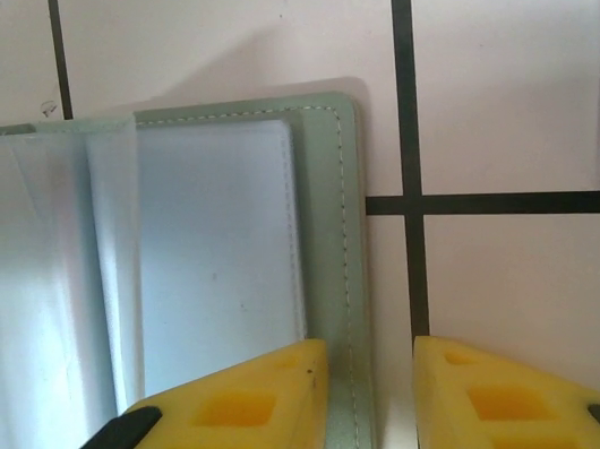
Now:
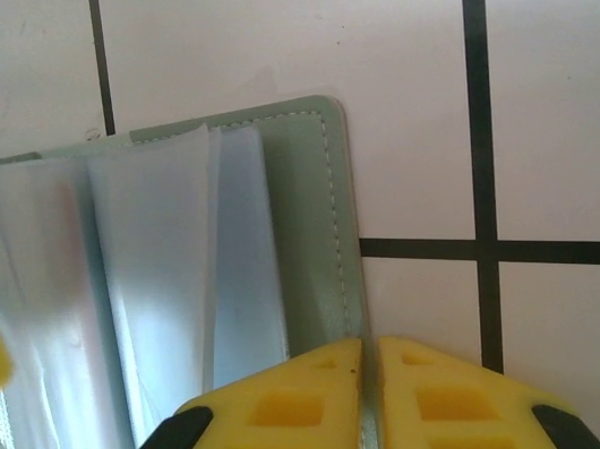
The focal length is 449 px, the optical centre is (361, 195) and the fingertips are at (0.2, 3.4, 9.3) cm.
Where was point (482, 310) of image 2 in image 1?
[410, 261]
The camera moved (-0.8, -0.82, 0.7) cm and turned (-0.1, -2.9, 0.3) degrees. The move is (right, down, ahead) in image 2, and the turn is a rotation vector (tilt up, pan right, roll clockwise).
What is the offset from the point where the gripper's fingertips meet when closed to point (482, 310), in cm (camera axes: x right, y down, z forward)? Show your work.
Match in image 1: (410, 261)
Lens distortion: small
Corrected for the turn = (410, 261) rotated by (0.1, 2.9, -0.3) degrees = (433, 260)
Parallax in y = 260 - 310 = -50 px
Pixels from centre = 260 - 195 = 65 px
Depth = (focal length * move down - pixels from centre * move ahead) / parallax = (449 * (-0.82) - 65 * 0.7) / (-50) = (-368.18 - 45.5) / (-50) = -413.68 / (-50) = 8.3 cm
Right of the camera = (x - centre x) * depth / focal length = (482 - 361) * 8.3 / 449 = 2.2 cm
Down from the camera = (y - centre y) * depth / focal length = (310 - 195) * 8.3 / 449 = 2.1 cm
Offset = (right, down, depth) - fingertips = (2.2, 2.1, 8.3) - (0.2, 3.4, 9.3) = (2.0, -1.3, -1.0) cm
Between the fingers? maybe
